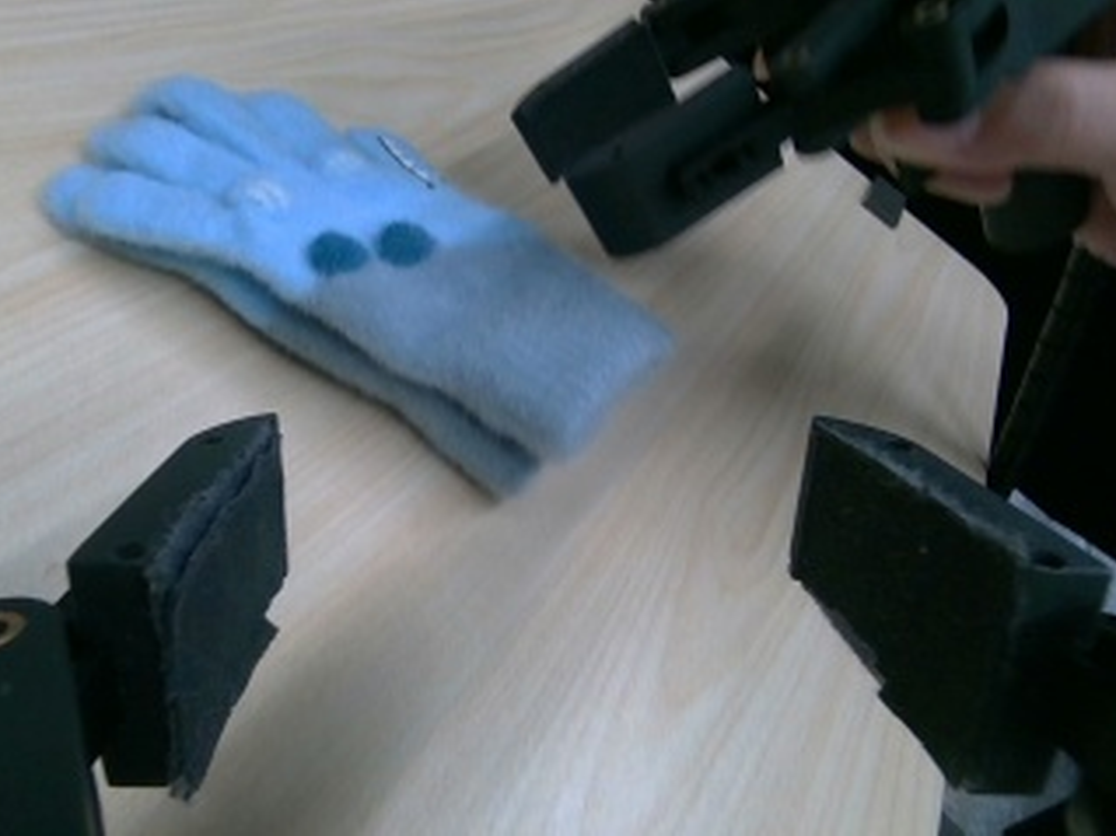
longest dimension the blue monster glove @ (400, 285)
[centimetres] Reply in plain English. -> Best guess, 12.8 centimeters.
